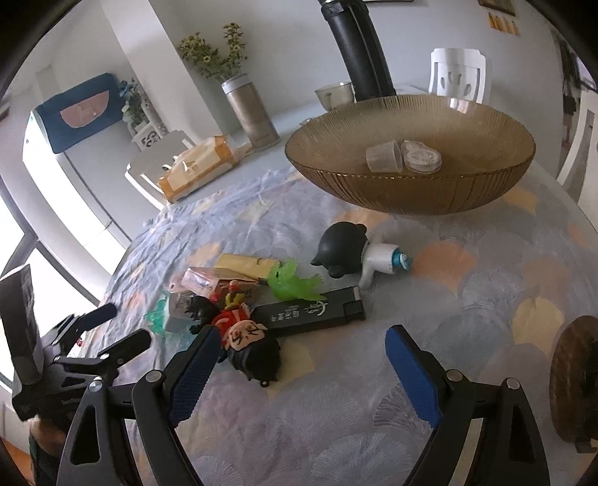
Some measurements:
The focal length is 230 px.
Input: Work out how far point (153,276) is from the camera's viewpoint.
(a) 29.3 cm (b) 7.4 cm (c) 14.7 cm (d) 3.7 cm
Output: (a) 29.3 cm
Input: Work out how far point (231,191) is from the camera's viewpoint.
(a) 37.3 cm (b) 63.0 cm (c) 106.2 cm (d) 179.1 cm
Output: (a) 37.3 cm
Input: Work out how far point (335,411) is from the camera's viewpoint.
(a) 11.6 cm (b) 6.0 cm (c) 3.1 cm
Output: (a) 11.6 cm
